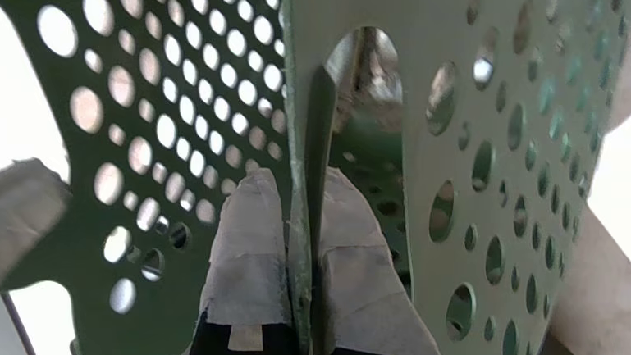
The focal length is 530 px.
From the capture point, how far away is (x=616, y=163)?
0.48 m

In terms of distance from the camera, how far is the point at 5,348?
1.22 m

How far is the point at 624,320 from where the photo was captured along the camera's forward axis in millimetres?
561

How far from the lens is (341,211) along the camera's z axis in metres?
0.11

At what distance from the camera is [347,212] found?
11.2 cm

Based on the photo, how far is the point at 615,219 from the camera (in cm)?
51.1
